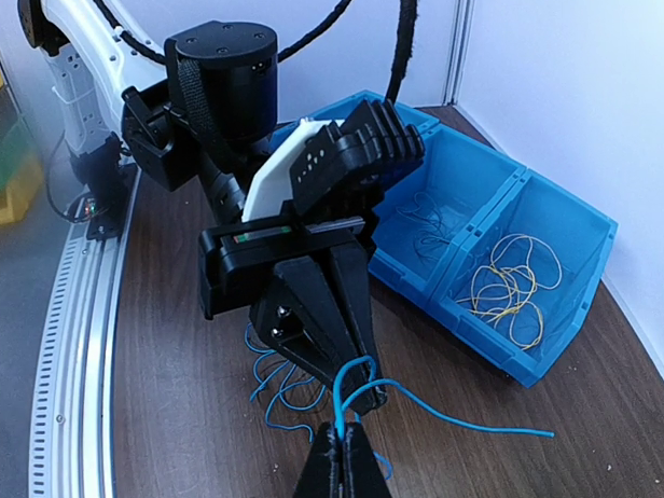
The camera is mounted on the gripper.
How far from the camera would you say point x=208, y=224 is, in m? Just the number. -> 0.542
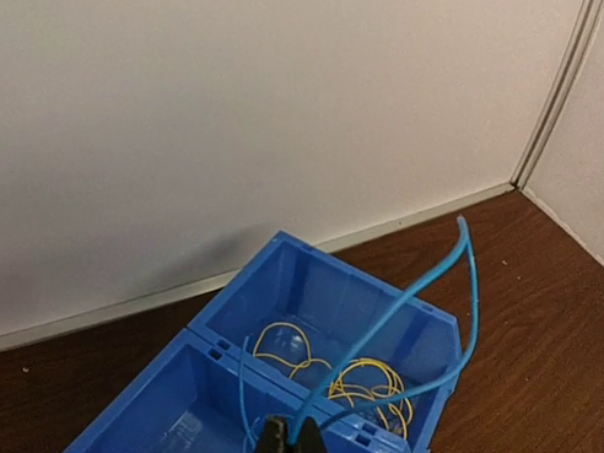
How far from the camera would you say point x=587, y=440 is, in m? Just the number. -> 0.389
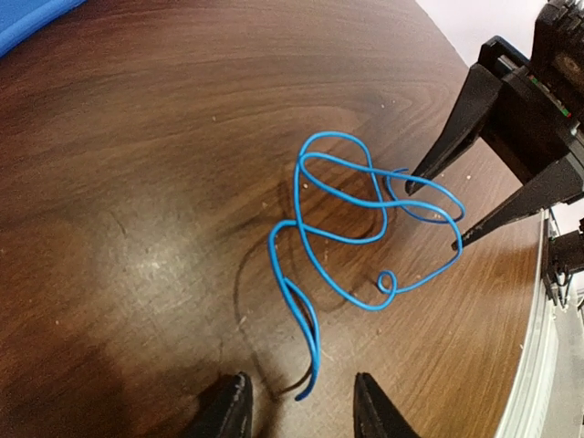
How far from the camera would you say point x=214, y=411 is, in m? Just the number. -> 0.066
